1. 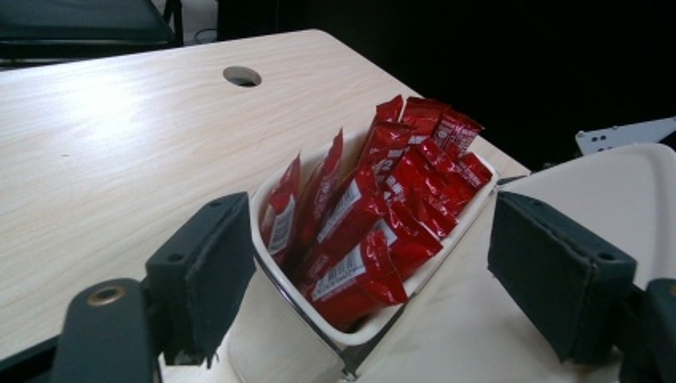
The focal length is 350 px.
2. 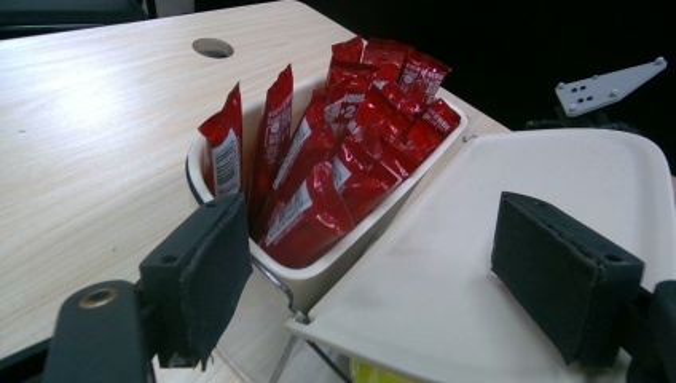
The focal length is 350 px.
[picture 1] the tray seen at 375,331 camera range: 12.0 cm
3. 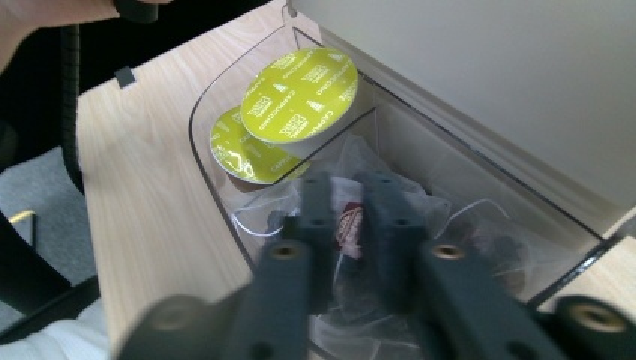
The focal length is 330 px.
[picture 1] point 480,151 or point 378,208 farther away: point 480,151
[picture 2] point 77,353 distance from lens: 5.0 cm
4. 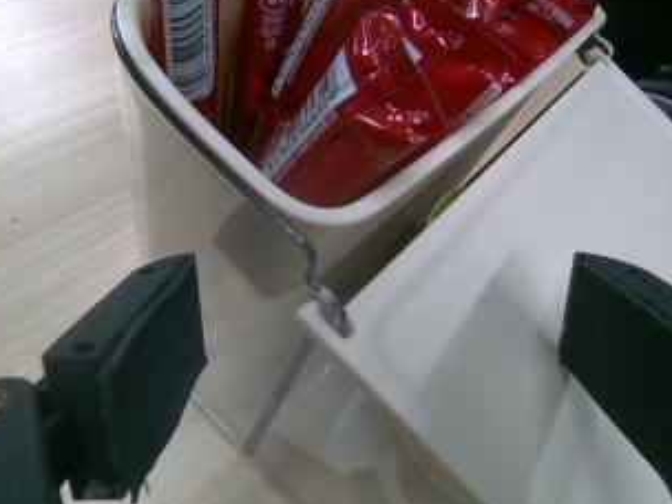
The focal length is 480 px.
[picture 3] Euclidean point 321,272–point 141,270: 21.1 cm
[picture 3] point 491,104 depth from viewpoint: 8.8 cm
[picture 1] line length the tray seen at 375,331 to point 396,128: 10.5 cm
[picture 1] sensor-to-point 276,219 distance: 12.3 cm
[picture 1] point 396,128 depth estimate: 18.3 cm
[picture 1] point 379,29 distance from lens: 106.0 cm
